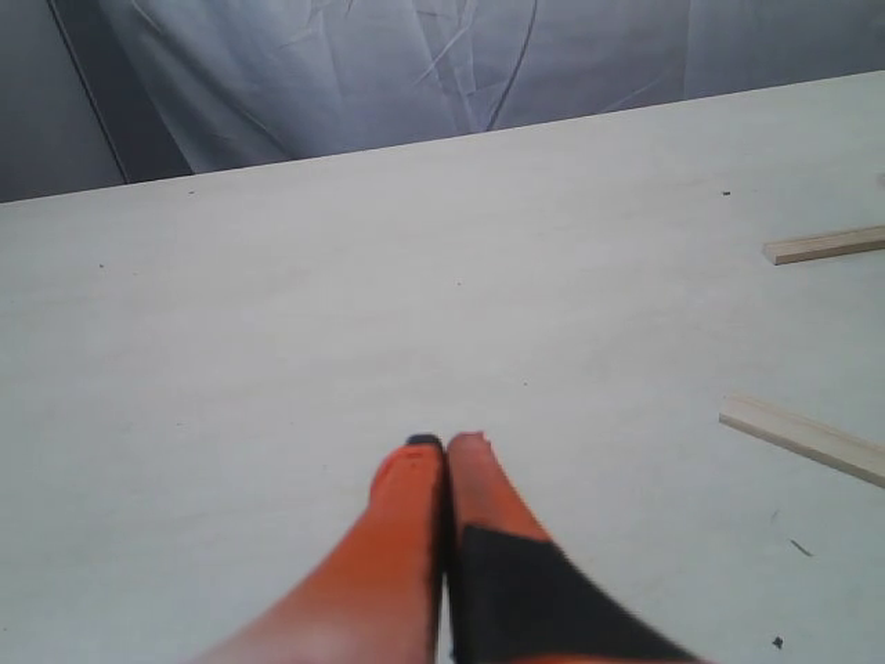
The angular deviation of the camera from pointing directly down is 52 degrees.
